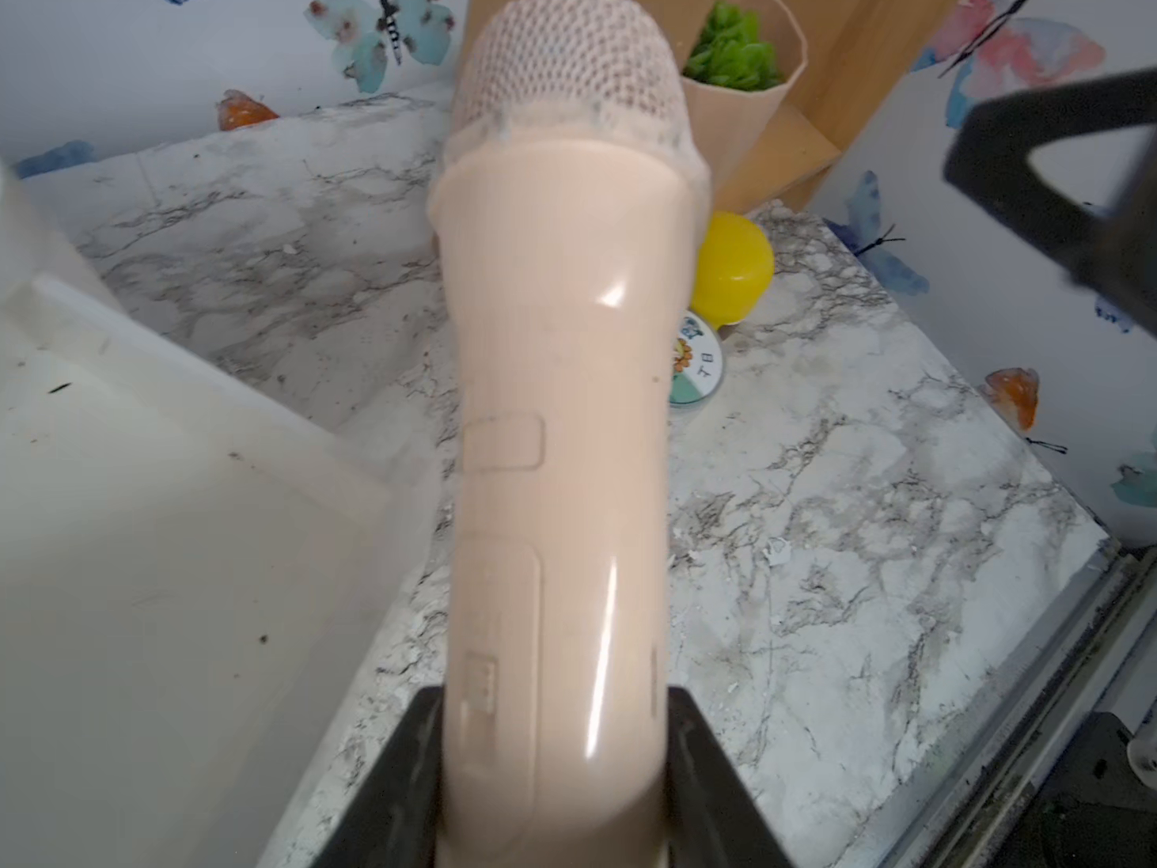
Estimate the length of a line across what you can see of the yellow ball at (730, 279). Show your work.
Actual size ≈ 7.3 cm
Opposite edges: (715, 326), (750, 221)
Size in pixels = sqrt((750 - 715)^2 + (326 - 221)^2) = 111 px
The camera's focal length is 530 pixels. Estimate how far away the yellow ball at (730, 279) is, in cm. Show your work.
Depth = focal length * actual size / size in pixels = 530 * 7.3 / 111 = 34.9 cm
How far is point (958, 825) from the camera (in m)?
0.351
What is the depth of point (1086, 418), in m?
0.503
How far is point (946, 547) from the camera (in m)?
0.443
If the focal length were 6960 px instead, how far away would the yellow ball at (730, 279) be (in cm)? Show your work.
Depth = focal length * actual size / size in pixels = 6960 * 7.3 / 111 = 457.7 cm
